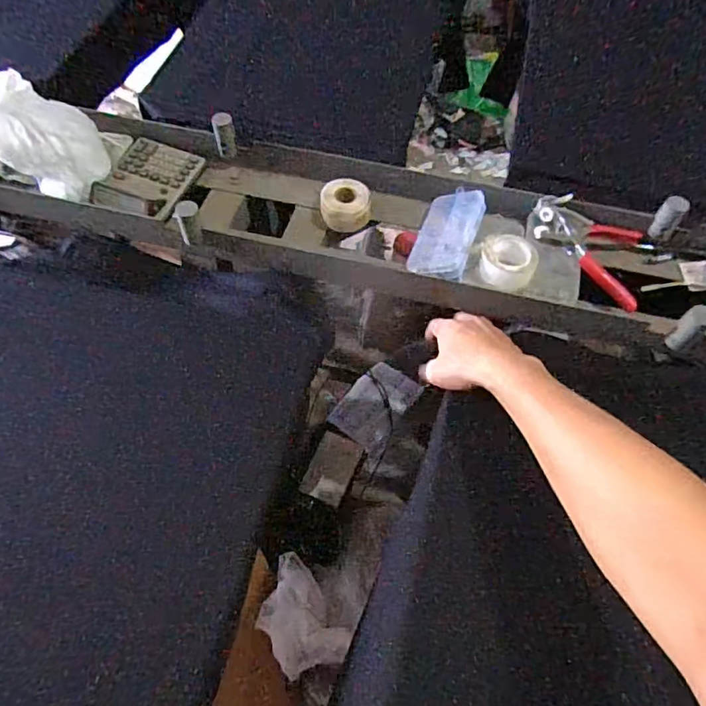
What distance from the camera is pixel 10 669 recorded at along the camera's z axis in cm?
69.0

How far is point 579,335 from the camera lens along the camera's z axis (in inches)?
23.28

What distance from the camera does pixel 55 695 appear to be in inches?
28.44

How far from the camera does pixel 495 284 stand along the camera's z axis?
0.578 meters

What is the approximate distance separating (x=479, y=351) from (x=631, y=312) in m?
0.212

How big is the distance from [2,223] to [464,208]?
0.595 metres

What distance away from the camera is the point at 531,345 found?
0.618 m

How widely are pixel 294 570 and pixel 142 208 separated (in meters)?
0.646

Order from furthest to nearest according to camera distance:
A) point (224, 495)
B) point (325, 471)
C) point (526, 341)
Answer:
point (325, 471) > point (224, 495) > point (526, 341)

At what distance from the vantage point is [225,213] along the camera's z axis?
0.698m

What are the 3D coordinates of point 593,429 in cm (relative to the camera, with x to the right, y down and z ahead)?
(17.4, 5.5, 38.1)

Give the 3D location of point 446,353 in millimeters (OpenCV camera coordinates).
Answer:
(92, 0, 523)

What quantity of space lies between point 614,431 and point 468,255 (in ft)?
0.961

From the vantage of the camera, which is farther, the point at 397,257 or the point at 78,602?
the point at 78,602

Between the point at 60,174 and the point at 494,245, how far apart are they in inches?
20.74

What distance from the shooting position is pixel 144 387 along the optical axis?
0.679m

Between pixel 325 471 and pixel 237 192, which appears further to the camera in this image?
pixel 325 471

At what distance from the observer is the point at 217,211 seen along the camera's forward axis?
2.280 feet

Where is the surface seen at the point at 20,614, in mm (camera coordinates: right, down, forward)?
(-444, 348, 703)

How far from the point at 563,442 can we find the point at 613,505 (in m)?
0.058

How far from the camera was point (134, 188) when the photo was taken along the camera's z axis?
0.672 meters

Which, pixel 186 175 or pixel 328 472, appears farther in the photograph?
pixel 328 472

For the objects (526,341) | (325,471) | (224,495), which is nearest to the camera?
(526,341)
